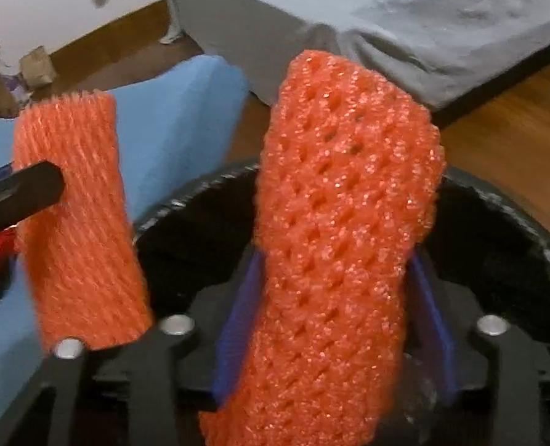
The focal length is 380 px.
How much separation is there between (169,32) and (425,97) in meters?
1.715

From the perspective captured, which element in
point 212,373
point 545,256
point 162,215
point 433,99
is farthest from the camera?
point 433,99

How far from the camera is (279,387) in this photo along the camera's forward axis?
0.354 ft

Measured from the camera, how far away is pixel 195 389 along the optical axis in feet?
0.230

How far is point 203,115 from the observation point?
47.3 centimetres

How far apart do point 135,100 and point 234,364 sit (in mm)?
475

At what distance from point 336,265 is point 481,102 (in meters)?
1.200

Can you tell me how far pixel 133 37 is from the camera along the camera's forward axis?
7.397ft

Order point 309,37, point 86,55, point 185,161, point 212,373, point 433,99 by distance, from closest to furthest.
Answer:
point 212,373
point 185,161
point 309,37
point 433,99
point 86,55

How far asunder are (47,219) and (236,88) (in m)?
0.458

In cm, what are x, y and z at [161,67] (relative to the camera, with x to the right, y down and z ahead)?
(-61.2, -77.2, 177.8)

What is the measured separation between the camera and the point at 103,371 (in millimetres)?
74

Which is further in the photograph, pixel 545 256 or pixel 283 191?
pixel 545 256

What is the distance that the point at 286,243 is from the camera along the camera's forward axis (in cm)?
11.3

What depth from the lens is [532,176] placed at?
820mm

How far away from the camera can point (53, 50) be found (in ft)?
6.851

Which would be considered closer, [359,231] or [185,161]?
[359,231]

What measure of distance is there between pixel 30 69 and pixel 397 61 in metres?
2.385

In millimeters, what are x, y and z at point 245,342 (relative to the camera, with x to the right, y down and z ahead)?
(-9, 33, 100)

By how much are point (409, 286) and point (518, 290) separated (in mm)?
153

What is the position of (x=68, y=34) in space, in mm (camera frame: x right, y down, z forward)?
(-1486, -1195, 2072)

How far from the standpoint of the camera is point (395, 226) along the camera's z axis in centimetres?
10.9

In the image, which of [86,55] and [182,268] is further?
[86,55]
